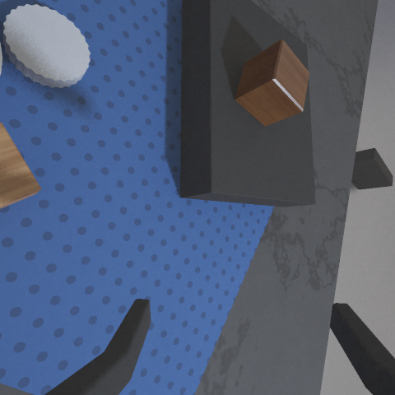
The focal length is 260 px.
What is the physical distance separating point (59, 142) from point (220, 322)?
206 millimetres

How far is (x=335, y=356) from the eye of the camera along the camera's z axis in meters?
1.68

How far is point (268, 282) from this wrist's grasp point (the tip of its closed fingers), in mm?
210

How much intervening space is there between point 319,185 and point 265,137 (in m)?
0.19

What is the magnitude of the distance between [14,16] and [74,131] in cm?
7.2

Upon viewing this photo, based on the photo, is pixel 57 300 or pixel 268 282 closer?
pixel 57 300

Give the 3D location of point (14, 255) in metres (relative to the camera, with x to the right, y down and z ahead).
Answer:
(-0.109, 0.035, 0.162)

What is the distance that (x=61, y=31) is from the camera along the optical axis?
0.592 ft

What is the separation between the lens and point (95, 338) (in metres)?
0.18

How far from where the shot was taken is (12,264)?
6.36 inches

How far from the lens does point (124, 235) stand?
0.20 metres

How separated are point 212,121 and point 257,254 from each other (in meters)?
0.16

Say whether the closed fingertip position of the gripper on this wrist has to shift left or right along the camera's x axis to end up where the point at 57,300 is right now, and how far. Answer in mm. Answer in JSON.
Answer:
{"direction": "left", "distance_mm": 107}

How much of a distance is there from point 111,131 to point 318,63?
1.269 feet

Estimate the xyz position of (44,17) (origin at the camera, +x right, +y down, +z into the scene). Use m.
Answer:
(-0.098, -0.116, 0.175)

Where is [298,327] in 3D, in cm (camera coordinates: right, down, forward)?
(12.7, 16.2, 32.6)

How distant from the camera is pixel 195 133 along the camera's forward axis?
0.23 meters

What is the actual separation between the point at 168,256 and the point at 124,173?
0.254 ft

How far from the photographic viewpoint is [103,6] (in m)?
0.21

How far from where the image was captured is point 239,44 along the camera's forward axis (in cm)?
24.0

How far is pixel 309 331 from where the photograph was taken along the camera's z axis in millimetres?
339
